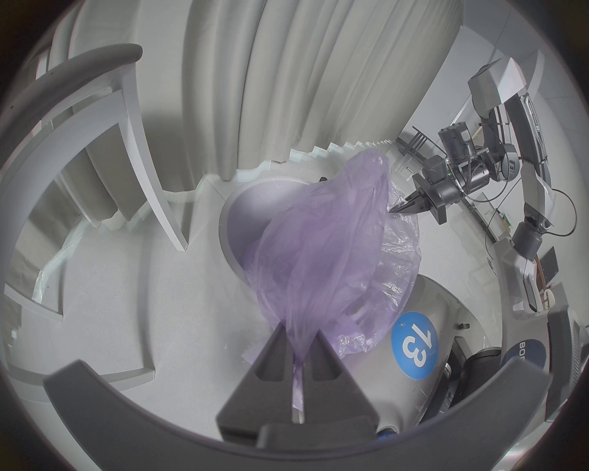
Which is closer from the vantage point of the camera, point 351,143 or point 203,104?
point 203,104

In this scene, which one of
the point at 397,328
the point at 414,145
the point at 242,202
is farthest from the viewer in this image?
the point at 414,145

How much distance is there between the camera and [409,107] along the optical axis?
146.1 cm

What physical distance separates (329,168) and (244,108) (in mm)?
587

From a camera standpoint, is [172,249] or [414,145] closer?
[172,249]

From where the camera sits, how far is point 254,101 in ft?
1.273

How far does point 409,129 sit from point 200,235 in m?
3.196

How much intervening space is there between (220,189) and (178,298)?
1.310 feet

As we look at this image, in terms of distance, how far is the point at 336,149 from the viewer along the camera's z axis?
1036 millimetres

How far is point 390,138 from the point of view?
1.851 m

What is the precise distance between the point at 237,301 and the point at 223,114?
1.622 ft

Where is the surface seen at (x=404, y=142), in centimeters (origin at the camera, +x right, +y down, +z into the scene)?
(186.6, -158.9, 210.9)

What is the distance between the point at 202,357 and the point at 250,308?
0.156m

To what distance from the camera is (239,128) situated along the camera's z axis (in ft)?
1.462

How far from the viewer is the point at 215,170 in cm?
50.6

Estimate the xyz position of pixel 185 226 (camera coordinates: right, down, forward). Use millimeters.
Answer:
(-332, -31, 431)

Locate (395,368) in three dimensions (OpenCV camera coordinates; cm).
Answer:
(12.1, 15.7, 13.4)

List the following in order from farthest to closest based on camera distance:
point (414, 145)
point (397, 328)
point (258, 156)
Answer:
1. point (414, 145)
2. point (258, 156)
3. point (397, 328)

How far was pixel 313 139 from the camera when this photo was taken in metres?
0.740

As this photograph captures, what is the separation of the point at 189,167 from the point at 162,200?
0.796ft

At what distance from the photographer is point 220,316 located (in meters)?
0.320

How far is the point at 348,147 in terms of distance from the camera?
1157mm

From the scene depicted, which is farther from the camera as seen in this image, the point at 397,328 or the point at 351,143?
the point at 351,143
